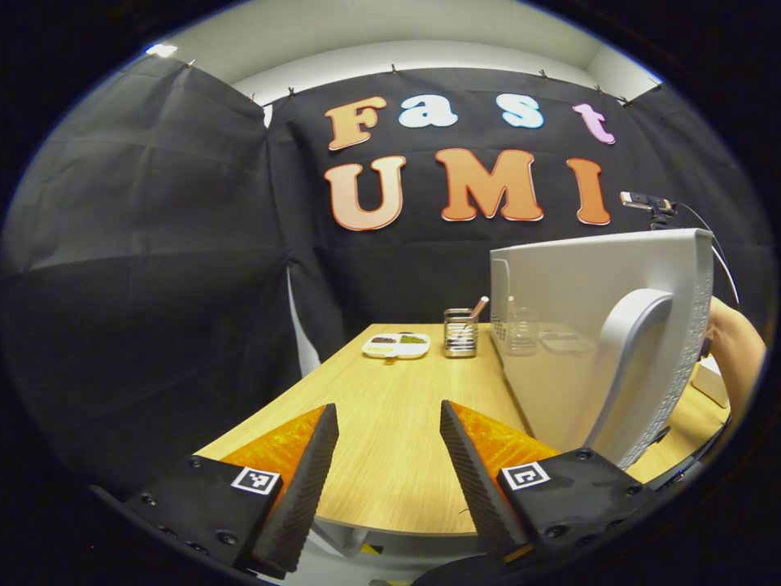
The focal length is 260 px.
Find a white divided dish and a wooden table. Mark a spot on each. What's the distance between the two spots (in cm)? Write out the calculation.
White divided dish: pixel (396, 345), depth: about 64.3 cm
Wooden table: pixel (396, 407), depth: about 36.0 cm
Offset in the image plane: about 5.2 cm
Depth offset = 64.3 - 36.0 = 28.3 cm
Straight-line distance = sqrt(offset in the image plane^2 + depth offset^2) = sqrt(5.2^2 + 28.3^2) = 28.8 cm
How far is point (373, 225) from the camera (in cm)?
93.2
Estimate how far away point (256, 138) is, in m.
0.865
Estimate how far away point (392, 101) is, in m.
0.825
